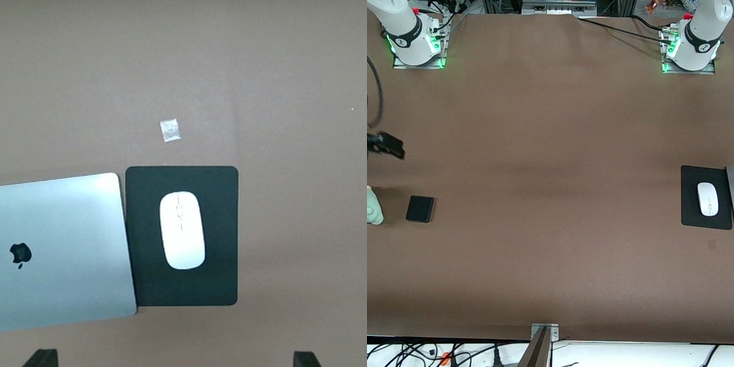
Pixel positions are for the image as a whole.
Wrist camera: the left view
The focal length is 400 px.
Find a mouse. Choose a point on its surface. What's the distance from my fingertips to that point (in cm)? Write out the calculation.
Where the fingertips would meet: pixel (176, 360), depth: about 16.4 cm
Mouse: pixel (183, 230), depth: about 55.9 cm
Forward = object depth - fingertip depth = 55.9 - 16.4 = 39.5 cm
Right of the fingertips: about -1.5 cm
Down from the fingertips: about -3.3 cm
Straight-line distance = sqrt(forward^2 + right^2 + down^2) = sqrt(39.5^2 + (-1.5)^2 + (-3.3)^2) = 39.7 cm
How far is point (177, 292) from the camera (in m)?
0.589
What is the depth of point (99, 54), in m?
0.556
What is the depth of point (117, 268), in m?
0.573
